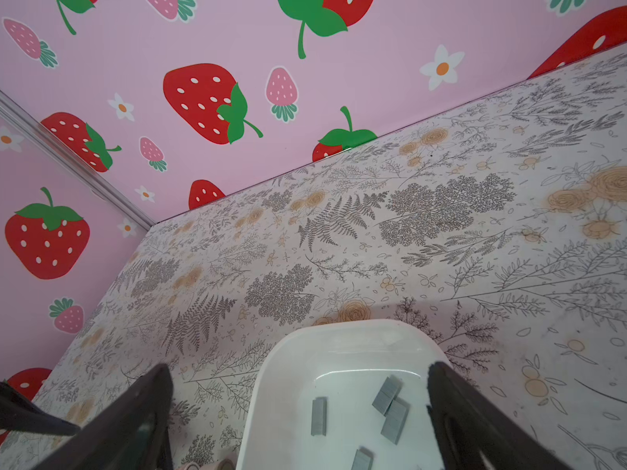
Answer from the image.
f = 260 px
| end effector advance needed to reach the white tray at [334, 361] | 11.6 centimeters |
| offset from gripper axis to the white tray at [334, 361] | right by 3.7 centimeters and down by 14.1 centimeters |
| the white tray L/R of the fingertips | right |
